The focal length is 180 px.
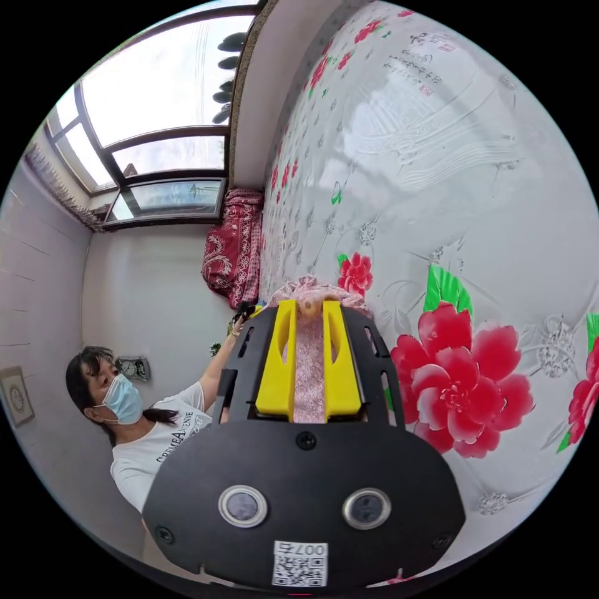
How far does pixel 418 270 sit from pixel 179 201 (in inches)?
78.74

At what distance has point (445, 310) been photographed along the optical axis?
10.9 centimetres

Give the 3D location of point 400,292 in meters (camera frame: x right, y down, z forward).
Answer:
(0.096, -0.013, 0.154)

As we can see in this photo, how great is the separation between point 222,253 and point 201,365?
3.926ft

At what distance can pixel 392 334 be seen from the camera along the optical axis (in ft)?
0.536

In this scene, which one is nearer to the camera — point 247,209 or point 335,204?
point 335,204

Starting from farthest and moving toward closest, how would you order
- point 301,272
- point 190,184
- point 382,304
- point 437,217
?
point 190,184 → point 301,272 → point 382,304 → point 437,217

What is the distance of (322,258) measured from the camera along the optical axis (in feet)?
1.044

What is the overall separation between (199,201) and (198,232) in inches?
17.00

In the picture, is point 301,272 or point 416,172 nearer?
point 416,172

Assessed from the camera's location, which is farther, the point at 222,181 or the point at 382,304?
the point at 222,181

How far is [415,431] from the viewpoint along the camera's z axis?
0.382 ft

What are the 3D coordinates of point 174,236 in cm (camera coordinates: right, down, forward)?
(-145.2, -79.7, 159.9)

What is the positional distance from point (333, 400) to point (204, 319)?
6.380 feet

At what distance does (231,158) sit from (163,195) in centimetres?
87.4

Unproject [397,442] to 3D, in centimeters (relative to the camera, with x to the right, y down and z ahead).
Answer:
(3.1, 4.4, 4.1)

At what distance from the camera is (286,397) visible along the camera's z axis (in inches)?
2.48

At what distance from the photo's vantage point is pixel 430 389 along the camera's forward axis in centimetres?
11.4

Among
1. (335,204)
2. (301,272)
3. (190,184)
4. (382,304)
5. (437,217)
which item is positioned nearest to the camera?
(437,217)

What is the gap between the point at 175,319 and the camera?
1591mm

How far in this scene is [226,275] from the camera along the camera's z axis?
139.1 centimetres

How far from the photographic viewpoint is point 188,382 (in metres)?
1.595

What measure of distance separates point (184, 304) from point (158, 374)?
34.22 inches
